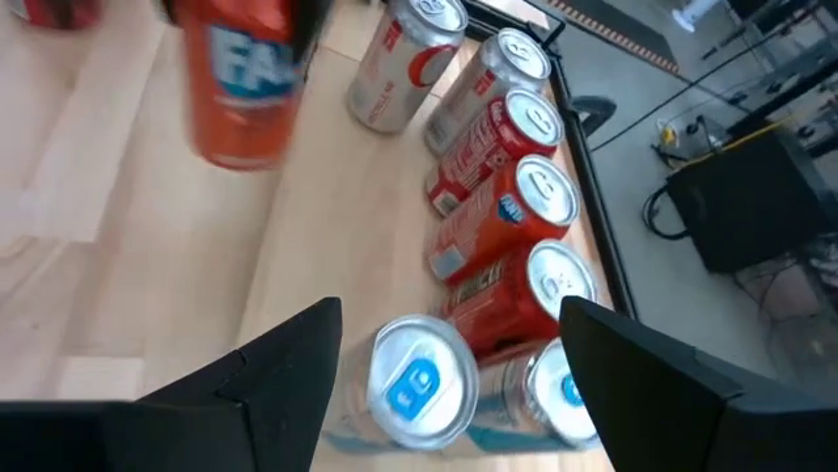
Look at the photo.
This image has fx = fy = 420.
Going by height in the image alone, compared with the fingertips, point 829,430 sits lower.
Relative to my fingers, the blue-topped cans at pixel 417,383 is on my left.
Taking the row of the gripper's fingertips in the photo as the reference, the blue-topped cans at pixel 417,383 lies below it.
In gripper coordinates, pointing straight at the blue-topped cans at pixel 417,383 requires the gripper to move down.
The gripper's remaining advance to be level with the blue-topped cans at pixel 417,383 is 1.7 inches.
